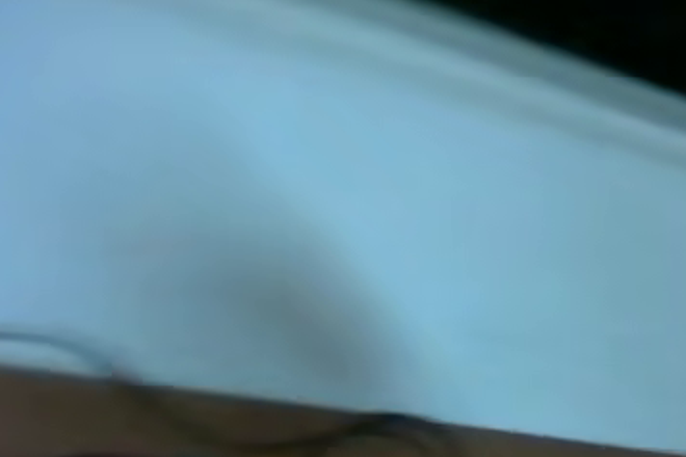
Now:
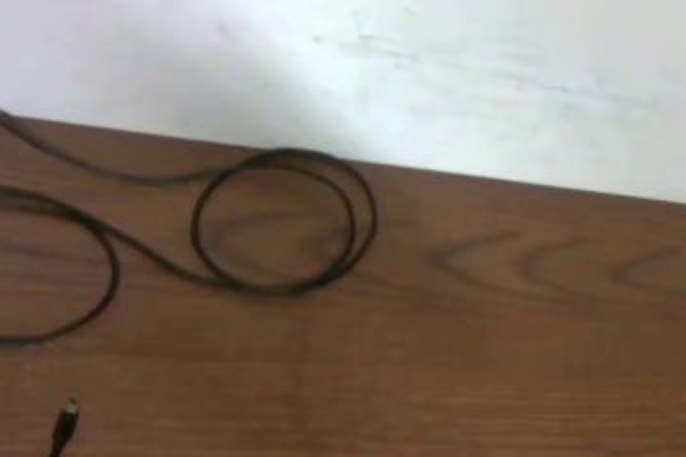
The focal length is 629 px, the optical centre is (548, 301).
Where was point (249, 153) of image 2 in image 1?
[355, 419]
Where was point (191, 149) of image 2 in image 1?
[302, 415]
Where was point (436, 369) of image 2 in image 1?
out of view
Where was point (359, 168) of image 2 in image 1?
[453, 434]
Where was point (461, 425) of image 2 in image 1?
out of view
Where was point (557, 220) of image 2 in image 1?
out of view
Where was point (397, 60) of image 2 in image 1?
[509, 348]
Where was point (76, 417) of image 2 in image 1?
out of view
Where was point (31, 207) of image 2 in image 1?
out of view
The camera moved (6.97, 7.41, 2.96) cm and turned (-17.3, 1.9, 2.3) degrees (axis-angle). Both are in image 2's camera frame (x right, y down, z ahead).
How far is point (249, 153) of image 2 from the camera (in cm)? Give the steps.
In image 1: (355, 419)
Lens distortion: small
Without the rotation = (355, 419) rotated by (17.3, -1.9, -2.3) degrees = (335, 236)
Disparity in x = 335 - 249 = 86 px
Pixels from centre = 335 - 548 = -213 px
Depth = (focal length * move right - pixels from centre * move ahead) / disparity = (629 * 6.97 - (-213) * 2.96) / 86 = (4384.13 - (-630.48)) / 86 = 5014.61 / 86 = 58.3 cm
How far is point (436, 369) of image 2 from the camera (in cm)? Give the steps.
In image 1: out of view, so can't triangulate
Depth: about 55.4 cm
